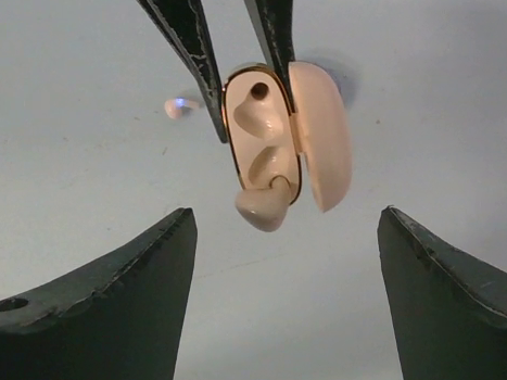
- How far off is the point at <264, 209> from the hand's fingertips? Roughly is fine.
- I estimate 9 mm.
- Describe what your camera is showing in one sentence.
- A peach-coloured object with rounded hollows sits between two dark, narrow prongs above a plain pale grey surface, with dark gripper fingers at the lower corners.
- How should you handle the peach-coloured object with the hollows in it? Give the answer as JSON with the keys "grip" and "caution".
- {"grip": "close gently on its outer sides", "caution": "avoid hitting the dark prongs beside it"}
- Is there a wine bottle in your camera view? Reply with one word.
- No
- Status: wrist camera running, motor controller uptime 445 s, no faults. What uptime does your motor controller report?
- 445 s
